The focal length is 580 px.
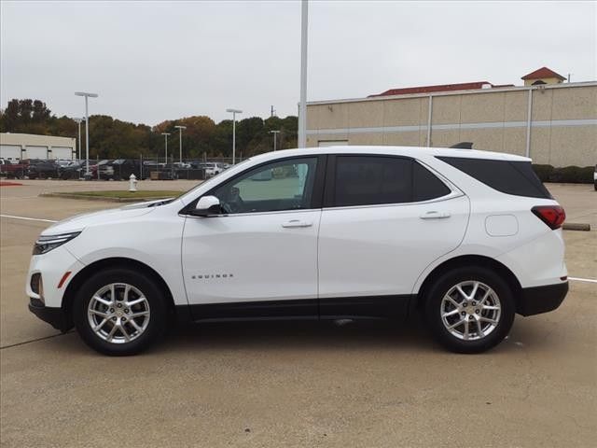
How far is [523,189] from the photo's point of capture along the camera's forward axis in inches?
191

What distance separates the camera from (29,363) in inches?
186

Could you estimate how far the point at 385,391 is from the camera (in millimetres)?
4047

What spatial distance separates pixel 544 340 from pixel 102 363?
3.81 m

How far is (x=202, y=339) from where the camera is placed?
527 cm

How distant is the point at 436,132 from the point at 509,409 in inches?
1588

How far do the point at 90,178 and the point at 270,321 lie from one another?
141 feet

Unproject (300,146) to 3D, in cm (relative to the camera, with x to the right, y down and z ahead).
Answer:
(6, -214, 1598)

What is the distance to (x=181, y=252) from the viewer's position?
4.64 metres

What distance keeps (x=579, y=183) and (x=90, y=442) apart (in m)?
35.5

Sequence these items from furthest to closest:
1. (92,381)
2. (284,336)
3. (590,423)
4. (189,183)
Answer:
(189,183)
(284,336)
(92,381)
(590,423)

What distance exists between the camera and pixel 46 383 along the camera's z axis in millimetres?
4312

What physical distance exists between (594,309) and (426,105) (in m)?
38.1

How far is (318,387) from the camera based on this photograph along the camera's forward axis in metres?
4.12

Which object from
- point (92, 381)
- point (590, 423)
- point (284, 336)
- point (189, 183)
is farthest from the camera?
point (189, 183)

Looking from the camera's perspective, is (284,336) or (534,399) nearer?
(534,399)

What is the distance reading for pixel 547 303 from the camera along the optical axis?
479 cm

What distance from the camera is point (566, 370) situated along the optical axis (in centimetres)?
447

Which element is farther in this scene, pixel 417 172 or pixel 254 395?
pixel 417 172

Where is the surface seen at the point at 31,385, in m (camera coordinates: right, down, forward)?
(-1.96, 1.19, 4.27)

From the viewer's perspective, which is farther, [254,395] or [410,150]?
[410,150]

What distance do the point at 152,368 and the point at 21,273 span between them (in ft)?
15.4

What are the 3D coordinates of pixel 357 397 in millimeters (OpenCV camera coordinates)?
(403, 1178, 3961)
